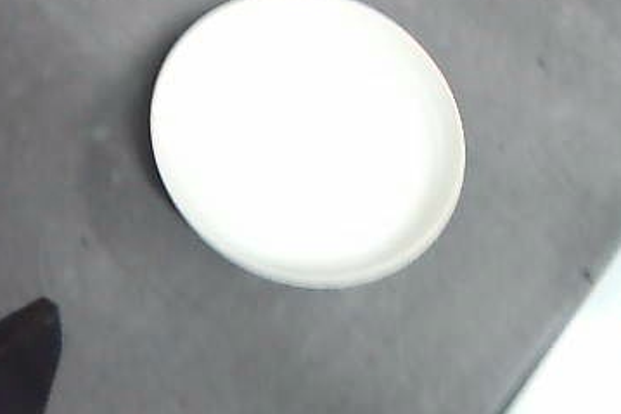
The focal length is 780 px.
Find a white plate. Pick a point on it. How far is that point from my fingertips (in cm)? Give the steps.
Where the fingertips would meet: pixel (360, 316), depth: about 12.3 cm
White plate: pixel (308, 134), depth: about 51.9 cm
Ahead = object depth - fingertip depth = 51.9 - 12.3 = 39.6 cm
Right of the fingertips: about -3.1 cm
Down from the fingertips: about -2.5 cm
Straight-line distance = sqrt(ahead^2 + right^2 + down^2) = sqrt(39.6^2 + (-3.1)^2 + (-2.5)^2) = 39.8 cm
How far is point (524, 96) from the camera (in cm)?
58.4
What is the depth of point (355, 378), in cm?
48.0
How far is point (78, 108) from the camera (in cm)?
49.2
